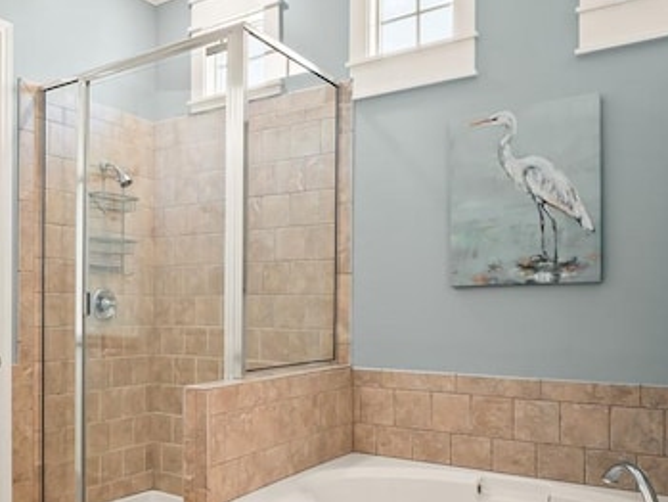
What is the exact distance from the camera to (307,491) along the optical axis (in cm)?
254

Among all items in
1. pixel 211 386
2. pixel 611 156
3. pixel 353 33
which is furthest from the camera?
pixel 353 33

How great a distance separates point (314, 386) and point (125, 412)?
3.27 ft

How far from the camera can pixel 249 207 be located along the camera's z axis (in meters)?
2.85

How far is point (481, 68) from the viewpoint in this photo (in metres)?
3.11

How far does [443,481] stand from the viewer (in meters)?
2.84

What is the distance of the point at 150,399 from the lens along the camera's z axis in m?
3.24

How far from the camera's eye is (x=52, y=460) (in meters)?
3.05

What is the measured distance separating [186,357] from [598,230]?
181 centimetres

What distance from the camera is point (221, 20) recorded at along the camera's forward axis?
3789mm

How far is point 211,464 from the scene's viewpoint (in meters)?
2.26

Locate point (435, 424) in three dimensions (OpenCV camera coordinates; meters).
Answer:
(0.44, 0.77, 3.06)

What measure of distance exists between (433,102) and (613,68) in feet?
2.30

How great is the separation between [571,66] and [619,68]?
6.8 inches

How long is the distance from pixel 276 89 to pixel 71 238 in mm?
1194

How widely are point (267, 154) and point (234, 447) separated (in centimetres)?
127

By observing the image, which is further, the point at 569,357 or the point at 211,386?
the point at 569,357

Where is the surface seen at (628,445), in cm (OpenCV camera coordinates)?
(110, 74, 272)

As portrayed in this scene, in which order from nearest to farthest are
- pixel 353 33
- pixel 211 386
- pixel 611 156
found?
pixel 211 386 < pixel 611 156 < pixel 353 33

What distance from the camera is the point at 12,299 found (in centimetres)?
300

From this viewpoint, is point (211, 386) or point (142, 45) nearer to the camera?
point (211, 386)

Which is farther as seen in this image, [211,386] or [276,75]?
[276,75]

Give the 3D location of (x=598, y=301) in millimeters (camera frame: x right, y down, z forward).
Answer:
(1004, 207, 2824)
